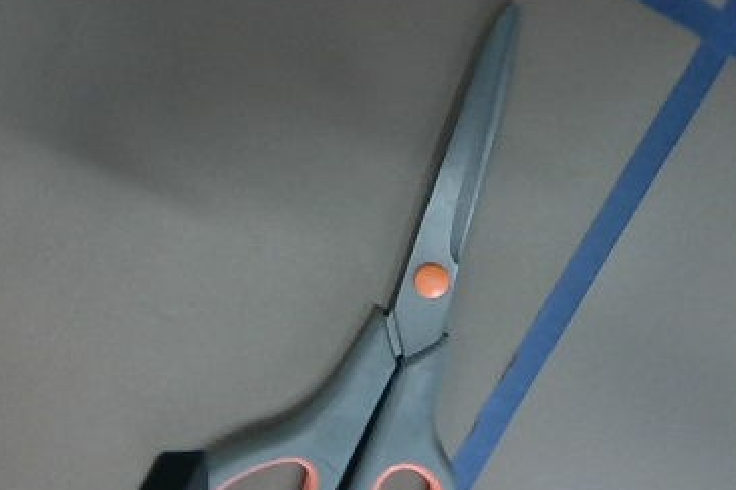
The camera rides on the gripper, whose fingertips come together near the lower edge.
Question: Along the approach direction, how far must the gripper still advance to reach the handle at x=402, y=444?
Answer: 0.114 meters

Question: Is the robot's tool lined up with the handle at x=402, y=444, allowing 0.03 meters of error? Answer yes or no.
Answer: no

